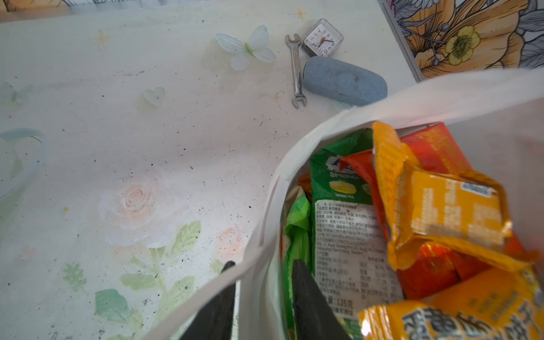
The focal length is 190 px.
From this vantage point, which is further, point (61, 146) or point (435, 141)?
point (61, 146)

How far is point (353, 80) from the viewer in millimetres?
339

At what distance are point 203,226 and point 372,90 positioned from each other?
35.9 cm

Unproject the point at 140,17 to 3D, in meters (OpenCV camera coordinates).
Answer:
(-0.228, -0.249, 0.348)

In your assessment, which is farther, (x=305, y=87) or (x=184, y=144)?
(x=305, y=87)

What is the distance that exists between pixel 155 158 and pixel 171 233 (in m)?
0.109

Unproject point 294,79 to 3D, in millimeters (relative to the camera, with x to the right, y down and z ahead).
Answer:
(56, -150, 363)

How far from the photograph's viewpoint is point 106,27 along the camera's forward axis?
1.096 ft

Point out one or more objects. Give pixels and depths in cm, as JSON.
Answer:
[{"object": "table", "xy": [147, 147], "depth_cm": 29.7}, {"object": "steel wrench", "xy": [295, 70], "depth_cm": 36.7}, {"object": "small square clock", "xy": [323, 38], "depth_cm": 36.4}, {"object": "snacks", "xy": [441, 211], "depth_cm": 9.4}]

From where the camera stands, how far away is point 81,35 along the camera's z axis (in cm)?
32.4

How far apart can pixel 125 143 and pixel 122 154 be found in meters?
0.017

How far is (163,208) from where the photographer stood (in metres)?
0.281

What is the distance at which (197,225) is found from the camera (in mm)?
282

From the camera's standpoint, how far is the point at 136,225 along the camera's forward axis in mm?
271

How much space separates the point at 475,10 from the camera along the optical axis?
36.5 cm

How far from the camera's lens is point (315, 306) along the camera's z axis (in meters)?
0.068

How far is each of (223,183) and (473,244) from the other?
267 mm

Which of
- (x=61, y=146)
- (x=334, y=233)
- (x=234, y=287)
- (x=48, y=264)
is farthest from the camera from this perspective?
(x=61, y=146)
